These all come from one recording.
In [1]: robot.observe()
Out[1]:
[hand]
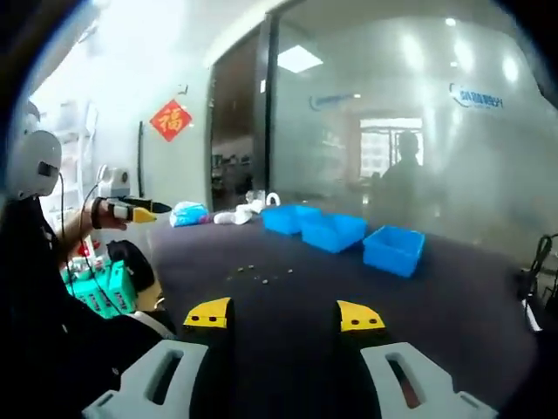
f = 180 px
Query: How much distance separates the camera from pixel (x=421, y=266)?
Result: About 12 in from the camera.
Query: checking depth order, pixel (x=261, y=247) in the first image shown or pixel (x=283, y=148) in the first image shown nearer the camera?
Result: The closer one is pixel (x=261, y=247) in the first image shown.
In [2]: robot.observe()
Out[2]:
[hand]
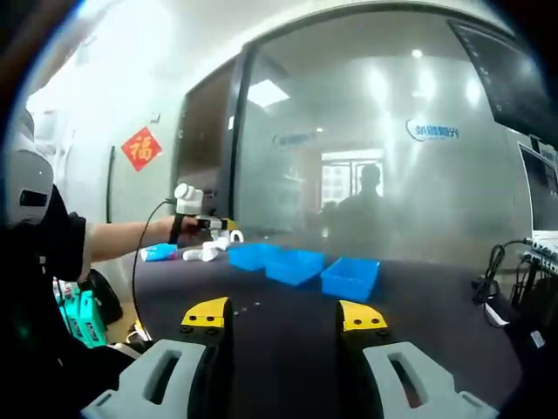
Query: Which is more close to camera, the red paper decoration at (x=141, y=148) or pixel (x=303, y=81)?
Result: Pixel (x=303, y=81) is in front.
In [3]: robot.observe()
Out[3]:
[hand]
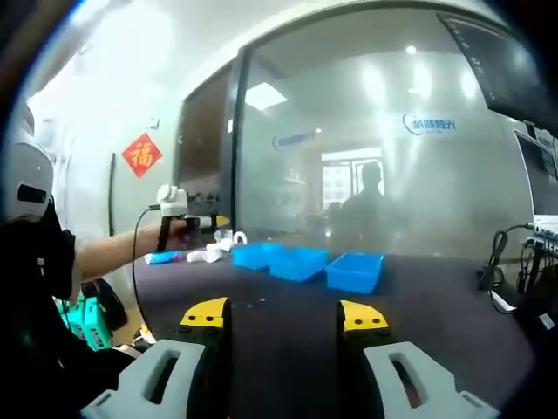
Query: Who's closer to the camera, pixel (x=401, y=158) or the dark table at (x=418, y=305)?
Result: The dark table at (x=418, y=305) is closest.
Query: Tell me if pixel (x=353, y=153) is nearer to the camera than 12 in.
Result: No
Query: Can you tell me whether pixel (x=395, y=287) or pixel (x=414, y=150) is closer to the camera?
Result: Pixel (x=395, y=287) is in front.
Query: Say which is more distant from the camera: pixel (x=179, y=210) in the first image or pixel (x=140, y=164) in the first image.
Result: Farther: pixel (x=140, y=164) in the first image
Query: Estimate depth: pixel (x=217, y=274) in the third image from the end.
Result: Pixel (x=217, y=274) in the third image from the end sits about 12 in away.
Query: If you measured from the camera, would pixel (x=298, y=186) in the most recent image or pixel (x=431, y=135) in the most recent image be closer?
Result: Pixel (x=431, y=135) in the most recent image is closer.
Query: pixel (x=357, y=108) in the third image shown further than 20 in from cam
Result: Yes
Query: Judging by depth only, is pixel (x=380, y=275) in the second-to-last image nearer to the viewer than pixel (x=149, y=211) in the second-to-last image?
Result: Yes
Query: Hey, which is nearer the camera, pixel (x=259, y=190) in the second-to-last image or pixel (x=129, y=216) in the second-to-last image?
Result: Closer: pixel (x=259, y=190) in the second-to-last image
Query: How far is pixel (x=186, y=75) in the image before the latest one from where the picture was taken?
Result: 57 in.
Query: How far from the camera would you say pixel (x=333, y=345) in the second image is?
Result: Close to 9 in.
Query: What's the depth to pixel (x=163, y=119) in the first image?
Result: The camera is 50 in from pixel (x=163, y=119) in the first image.
